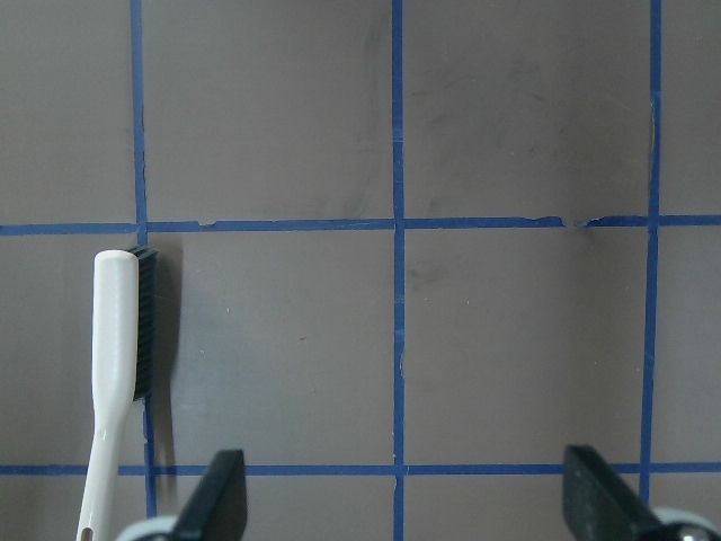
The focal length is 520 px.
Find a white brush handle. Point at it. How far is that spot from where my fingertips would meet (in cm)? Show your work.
Where the fingertips would meet: at (402, 462), depth ≈ 16.0 cm
White brush handle: at (116, 267), depth ≈ 44.1 cm
Ahead = object depth - fingertip depth = 44.1 - 16.0 = 28.1 cm
Right of the fingertips ≈ -22.3 cm
Down from the fingertips ≈ -5.9 cm
Distance = sqrt(ahead^2 + right^2 + down^2) = sqrt(28.1^2 + (-22.3)^2 + (-5.9)^2) = 36.4 cm
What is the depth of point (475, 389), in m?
0.500
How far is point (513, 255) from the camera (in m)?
0.490
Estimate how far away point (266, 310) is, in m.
0.499
